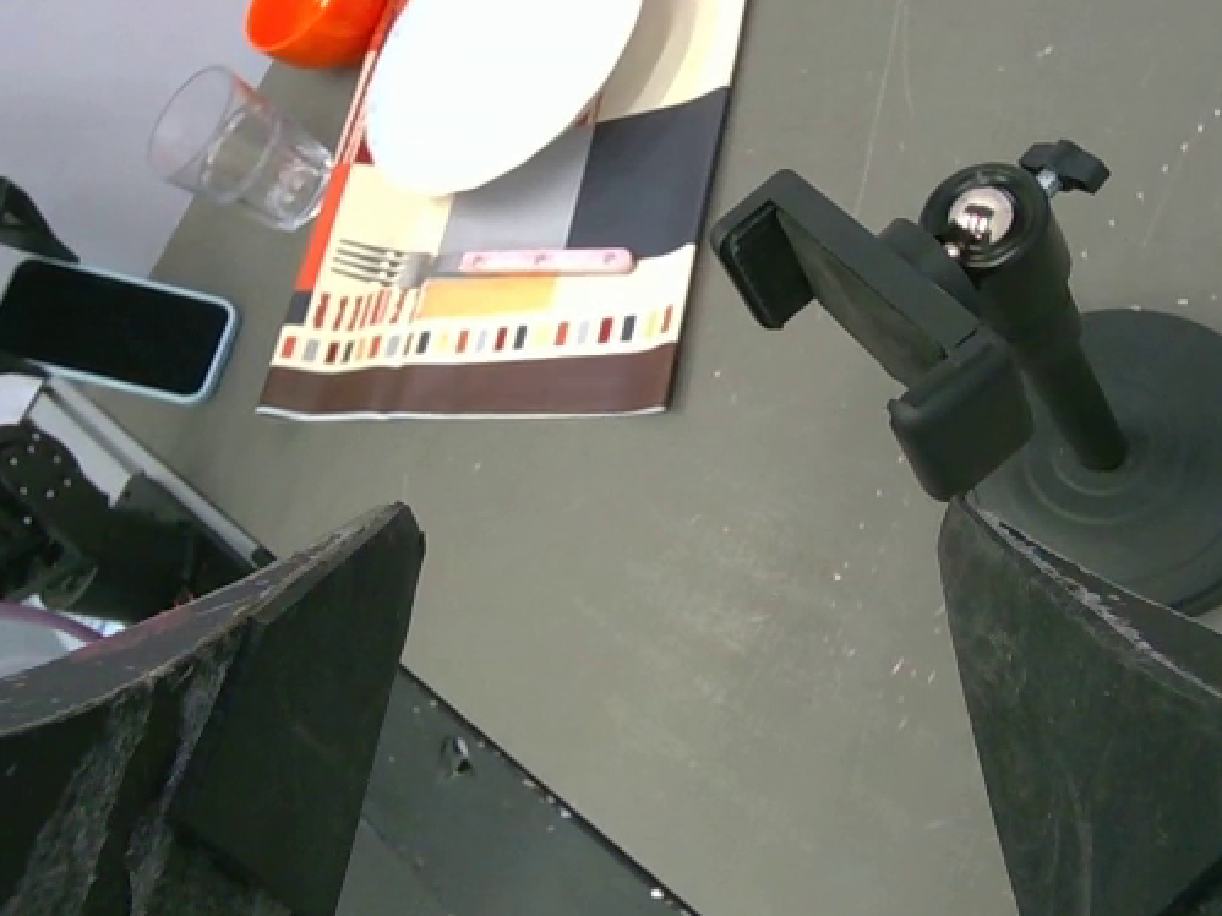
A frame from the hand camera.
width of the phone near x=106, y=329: 7.3 cm
